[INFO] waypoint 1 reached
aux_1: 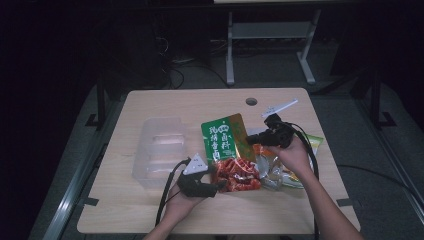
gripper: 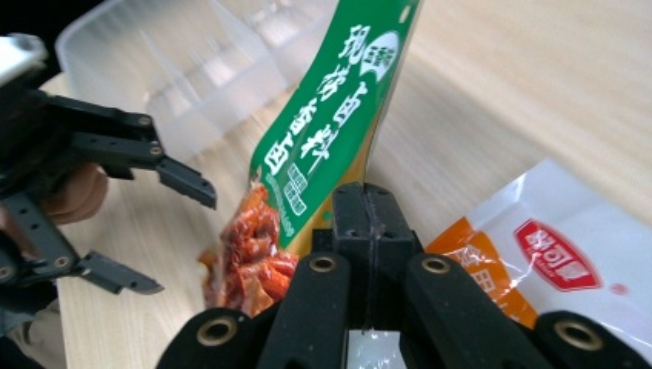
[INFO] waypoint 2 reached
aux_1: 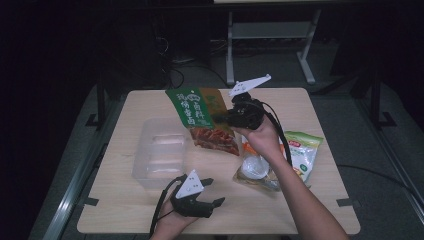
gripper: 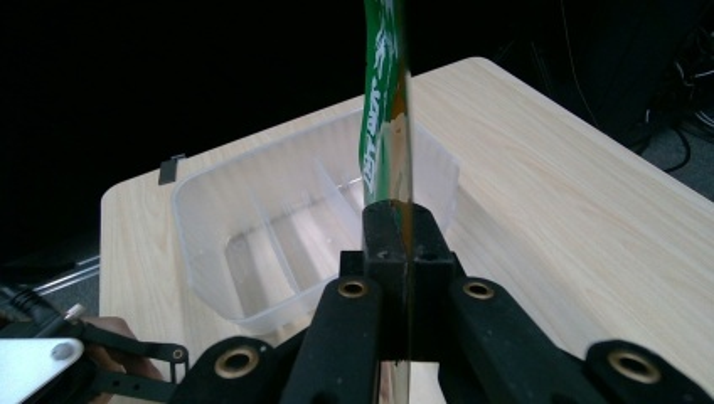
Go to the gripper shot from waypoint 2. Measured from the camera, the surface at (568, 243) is 35.8 centimetres away.
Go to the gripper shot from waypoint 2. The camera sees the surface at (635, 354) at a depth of 5.5 centimetres.
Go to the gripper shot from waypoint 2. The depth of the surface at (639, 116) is 119.7 centimetres.
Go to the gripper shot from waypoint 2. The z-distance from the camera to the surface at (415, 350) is 7.8 centimetres.
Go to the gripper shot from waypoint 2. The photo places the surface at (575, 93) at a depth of 131.2 centimetres.
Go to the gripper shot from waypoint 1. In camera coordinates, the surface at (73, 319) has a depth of 26.6 centimetres.
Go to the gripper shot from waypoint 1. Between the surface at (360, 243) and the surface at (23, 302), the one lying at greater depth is the surface at (23, 302).
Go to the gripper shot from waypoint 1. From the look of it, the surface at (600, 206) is 16.6 centimetres from the camera.
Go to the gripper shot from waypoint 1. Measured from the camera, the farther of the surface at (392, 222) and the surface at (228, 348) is the surface at (392, 222).
